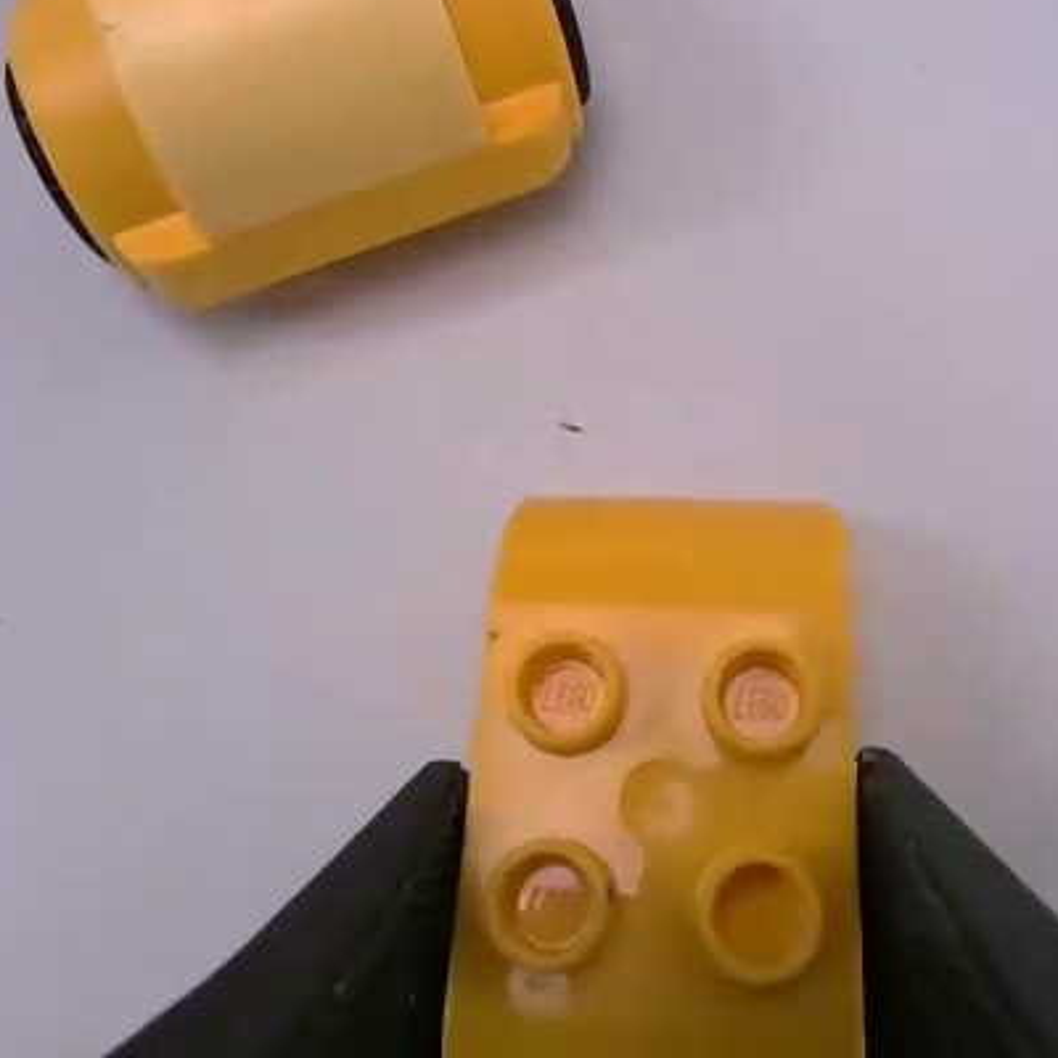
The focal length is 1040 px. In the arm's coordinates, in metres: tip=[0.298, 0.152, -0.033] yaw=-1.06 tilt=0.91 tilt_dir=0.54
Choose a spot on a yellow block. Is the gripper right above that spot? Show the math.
Yellow block: pixel (665, 808)
Spot straight below the gripper: (661, 815)
Gap right in the picture: about 0.001 m
Gap up in the picture: about -0.002 m
Picture right, in the arm's axes = (cos(yaw), sin(yaw)) = (cos(-1.06), sin(-1.06)) = (0.489, -0.872)
Picture up, in the arm's axes = (-sin(yaw), cos(yaw)) = (0.872, 0.489)
Move = gap right * picture right + gap up * picture up = 0.001 * (0.489, -0.872) + (-0.002) * (0.872, 0.489) = (-0.001, -0.002) m
New position = tip + move = (0.298, 0.152) + (-0.001, -0.002) = (0.297, 0.150) m
Distance to move = sqrt((-0.001)^2 + (-0.002)^2) = 0.002 m
Lined up (within 0.02 m)? 0.002 < 0.02, so yes
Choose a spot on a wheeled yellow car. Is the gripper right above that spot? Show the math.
Wheeled yellow car: pixel (281, 40)
Spot straight below the gripper: (661, 815)
Gap right in the picture: about -0.035 m
Gap up in the picture: about 0.068 m
Picture right, in the arm's axes = (cos(yaw), sin(yaw)) = (cos(-1.06), sin(-1.06)) = (0.489, -0.872)
Picture up, in the arm's axes = (-sin(yaw), cos(yaw)) = (0.872, 0.489)
Move = gap right * picture right + gap up * picture up = -0.035 * (0.489, -0.872) + 0.068 * (0.872, 0.489) = (0.042, 0.064) m
New position = tip + move = (0.298, 0.152) + (0.042, 0.064) = (0.340, 0.216) m
Distance to move = sqrt(0.042^2 + 0.064^2) = 0.077 m
Lined up (within 0.02 m)? 0.077 >= 0.02, so no
